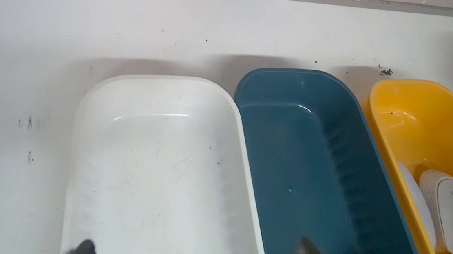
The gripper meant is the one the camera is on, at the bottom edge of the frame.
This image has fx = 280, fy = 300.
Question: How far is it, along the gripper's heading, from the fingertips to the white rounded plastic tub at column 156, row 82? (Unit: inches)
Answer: About 8.1 inches

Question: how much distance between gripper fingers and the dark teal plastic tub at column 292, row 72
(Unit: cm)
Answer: About 28.3 centimeters

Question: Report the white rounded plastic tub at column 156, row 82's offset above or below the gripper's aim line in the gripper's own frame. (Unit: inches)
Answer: Down: 1.3 inches

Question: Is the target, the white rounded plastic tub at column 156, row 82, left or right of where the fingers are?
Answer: Left

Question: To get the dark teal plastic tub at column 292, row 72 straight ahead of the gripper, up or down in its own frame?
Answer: Down

